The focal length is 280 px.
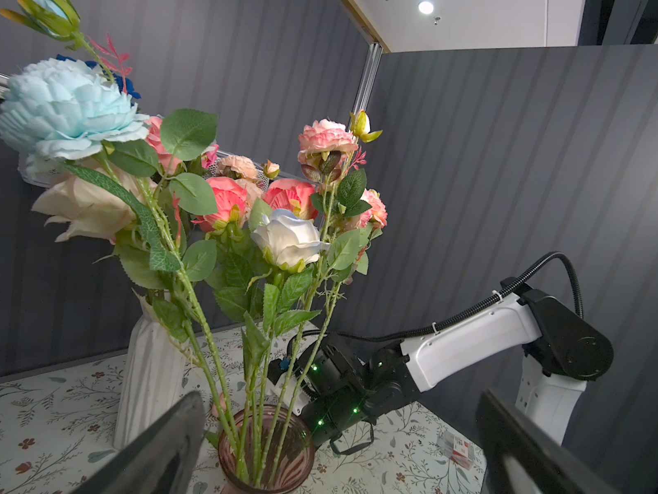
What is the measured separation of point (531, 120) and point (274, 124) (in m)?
0.667

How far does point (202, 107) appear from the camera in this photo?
24.72 inches

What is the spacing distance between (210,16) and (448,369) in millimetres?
757

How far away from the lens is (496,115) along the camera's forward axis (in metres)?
0.721

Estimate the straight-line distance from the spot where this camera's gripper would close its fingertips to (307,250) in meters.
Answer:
0.204

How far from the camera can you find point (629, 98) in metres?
0.565

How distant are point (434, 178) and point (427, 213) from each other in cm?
9.9

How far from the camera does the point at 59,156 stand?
16.6 centimetres

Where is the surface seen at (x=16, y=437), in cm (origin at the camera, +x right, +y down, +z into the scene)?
(-46.5, 26.5, 43.3)

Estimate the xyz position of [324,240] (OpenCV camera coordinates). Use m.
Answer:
(-0.004, -0.007, 0.339)

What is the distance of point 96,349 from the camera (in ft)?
2.100

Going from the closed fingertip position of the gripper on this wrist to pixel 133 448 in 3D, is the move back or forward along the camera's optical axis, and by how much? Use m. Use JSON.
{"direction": "back", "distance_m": 0.023}

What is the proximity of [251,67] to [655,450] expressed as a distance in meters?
1.181

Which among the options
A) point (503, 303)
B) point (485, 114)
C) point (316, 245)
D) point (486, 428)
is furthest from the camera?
point (485, 114)

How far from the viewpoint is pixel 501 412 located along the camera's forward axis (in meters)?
0.078

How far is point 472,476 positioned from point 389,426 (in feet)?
0.633

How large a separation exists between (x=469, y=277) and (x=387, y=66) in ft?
2.298

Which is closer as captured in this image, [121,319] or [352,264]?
[352,264]

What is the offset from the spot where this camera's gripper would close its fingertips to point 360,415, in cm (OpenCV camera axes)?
(4.4, 18.3, 31.3)

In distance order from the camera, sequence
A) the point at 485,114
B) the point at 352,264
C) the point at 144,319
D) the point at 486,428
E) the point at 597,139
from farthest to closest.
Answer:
the point at 485,114 → the point at 597,139 → the point at 144,319 → the point at 352,264 → the point at 486,428

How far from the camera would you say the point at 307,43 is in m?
0.761

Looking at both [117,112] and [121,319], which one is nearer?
[117,112]

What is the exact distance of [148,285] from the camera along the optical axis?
9.65 inches

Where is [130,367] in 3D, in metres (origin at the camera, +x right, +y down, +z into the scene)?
(-0.295, 0.169, 0.426)

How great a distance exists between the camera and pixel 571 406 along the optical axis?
0.366m

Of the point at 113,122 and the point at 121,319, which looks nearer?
the point at 113,122

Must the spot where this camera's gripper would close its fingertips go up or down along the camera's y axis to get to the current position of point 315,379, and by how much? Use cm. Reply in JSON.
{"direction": "down", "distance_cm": 13.3}
